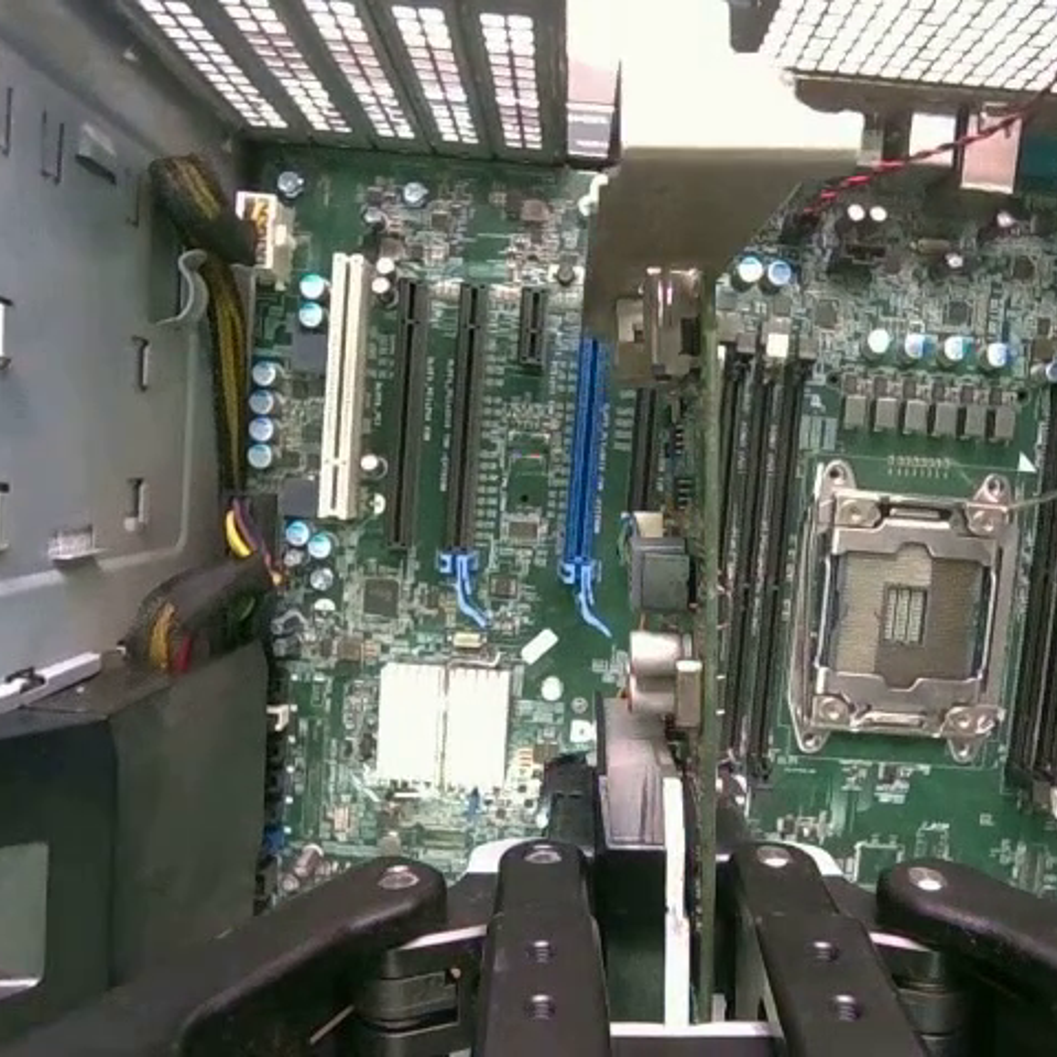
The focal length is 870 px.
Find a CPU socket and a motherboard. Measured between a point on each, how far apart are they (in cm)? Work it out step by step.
CPU socket: pixel (903, 600), depth ≈ 30.1 cm
Motherboard: pixel (941, 353), depth ≈ 29.2 cm
Gap in the image plane ≈ 8.4 cm
Depth gap = 30.1 − 29.2 = 0.9 cm
Total distance = √(gap in the image plane² + depth gap²) = √(8.4² + 0.9²) = 8.4 cm
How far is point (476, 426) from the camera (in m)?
0.294
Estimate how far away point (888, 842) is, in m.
0.310
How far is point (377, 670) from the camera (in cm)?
30.1
